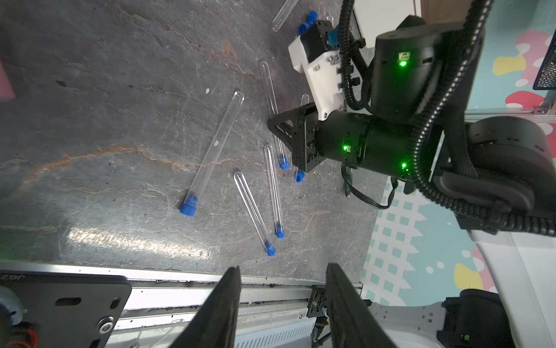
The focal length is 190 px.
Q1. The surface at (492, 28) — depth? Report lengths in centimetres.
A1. Close to 52.5 cm.

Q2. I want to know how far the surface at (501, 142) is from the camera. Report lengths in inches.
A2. I'd say 5.7 in.

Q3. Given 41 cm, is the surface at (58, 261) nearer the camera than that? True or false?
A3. true

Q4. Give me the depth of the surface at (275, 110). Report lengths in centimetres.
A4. The camera is 31.3 cm from the surface at (275, 110).

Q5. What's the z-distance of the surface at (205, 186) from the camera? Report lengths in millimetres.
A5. Somewhere near 245 mm.

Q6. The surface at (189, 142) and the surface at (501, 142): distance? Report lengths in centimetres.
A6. Somewhere around 28.1 cm.

